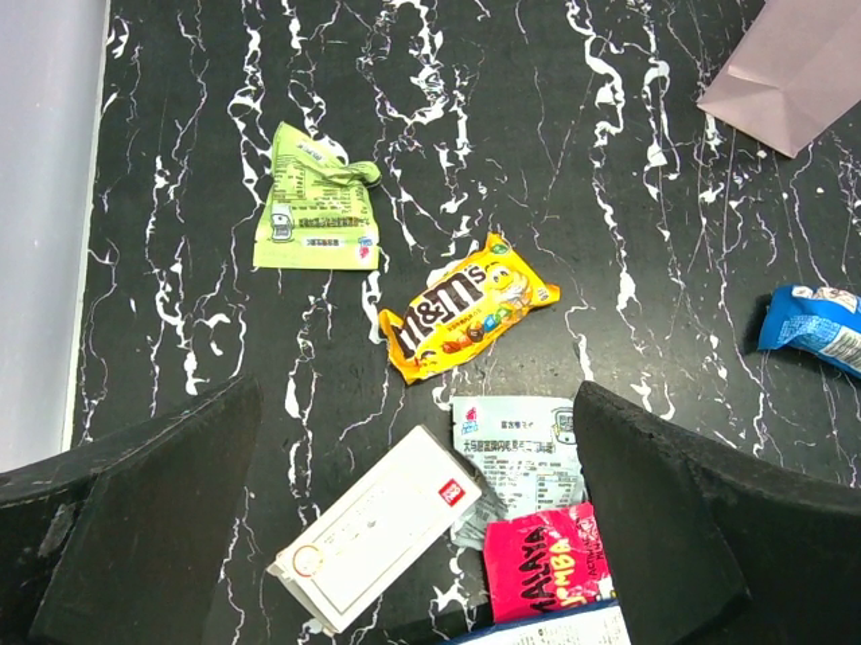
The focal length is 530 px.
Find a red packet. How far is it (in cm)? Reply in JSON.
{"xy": [545, 563], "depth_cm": 31.0}
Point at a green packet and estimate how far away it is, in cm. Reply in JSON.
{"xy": [318, 225], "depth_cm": 36.7}
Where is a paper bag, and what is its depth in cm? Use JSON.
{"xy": [790, 79], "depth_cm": 34.6}
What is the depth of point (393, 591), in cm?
32.6
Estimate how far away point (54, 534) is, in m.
0.067
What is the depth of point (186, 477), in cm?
10.3
